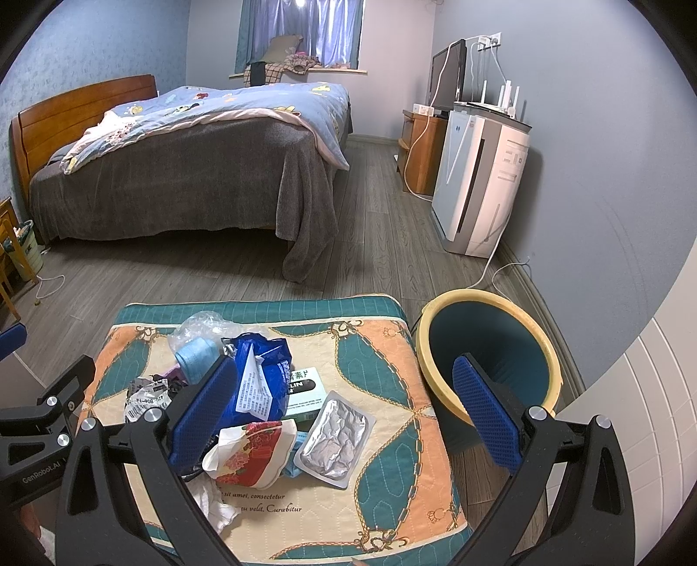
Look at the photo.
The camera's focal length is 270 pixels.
Question: Estimate the extra distance from the camera to the wooden cabinet @ <422, 148> compared with the silver foil pouch @ <335, 439>.
Answer: About 110 cm.

Question: Check which of the red-patterned paper cup @ <250, 453> and the patterned cushion @ <392, 361> is farther from the camera.
Answer: The patterned cushion.

Question: Which sits in front relative to the camera, the green box @ <305, 387> or the yellow-rimmed bin @ <488, 361>?
Answer: The green box.

Question: What's the distance from my viewpoint to the white air purifier @ <483, 183>?
Answer: About 83 cm.

Question: What's the length of the vector from the patterned cushion @ <392, 361> to the white air purifier @ <483, 183>?
Answer: About 81 cm.

Question: Is it the case that pixel <386, 251> lies farther from the camera than the blue packet @ <261, 379>?
Answer: Yes.

Question: pixel <269, 230> vs pixel <159, 343>, which is further away
Answer: Pixel <269, 230>.

